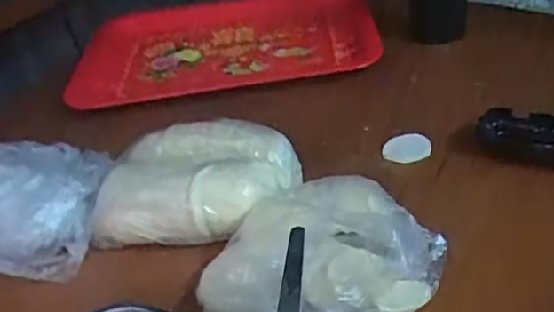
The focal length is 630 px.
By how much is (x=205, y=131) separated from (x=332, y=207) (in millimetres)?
171

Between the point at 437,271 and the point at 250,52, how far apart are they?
1.649ft

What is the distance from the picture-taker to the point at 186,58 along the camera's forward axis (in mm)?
901

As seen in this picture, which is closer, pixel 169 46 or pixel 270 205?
pixel 270 205

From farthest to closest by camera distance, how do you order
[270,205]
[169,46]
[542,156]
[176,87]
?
[169,46] → [176,87] → [542,156] → [270,205]

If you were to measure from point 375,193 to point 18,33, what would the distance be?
70.5cm

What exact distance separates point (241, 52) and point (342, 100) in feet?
0.552

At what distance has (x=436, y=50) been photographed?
765 mm

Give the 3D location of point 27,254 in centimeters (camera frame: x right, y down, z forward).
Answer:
(-19.4, 7.8, 52.5)

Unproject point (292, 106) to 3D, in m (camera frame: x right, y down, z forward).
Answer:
(0.021, -0.063, 0.808)

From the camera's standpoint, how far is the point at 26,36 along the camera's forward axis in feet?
3.257

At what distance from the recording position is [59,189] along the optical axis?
53.5 centimetres

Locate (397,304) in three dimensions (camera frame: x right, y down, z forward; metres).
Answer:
(0.085, 0.105, 0.433)

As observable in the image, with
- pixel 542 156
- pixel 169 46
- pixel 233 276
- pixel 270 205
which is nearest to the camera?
pixel 233 276

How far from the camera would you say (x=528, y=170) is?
55.2 cm

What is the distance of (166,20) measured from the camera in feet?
3.260

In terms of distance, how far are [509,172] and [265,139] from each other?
227mm

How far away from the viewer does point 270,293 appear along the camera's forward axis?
433 mm

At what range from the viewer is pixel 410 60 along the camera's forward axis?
2.473 feet

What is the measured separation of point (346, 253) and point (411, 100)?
0.386m

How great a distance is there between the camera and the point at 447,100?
806mm
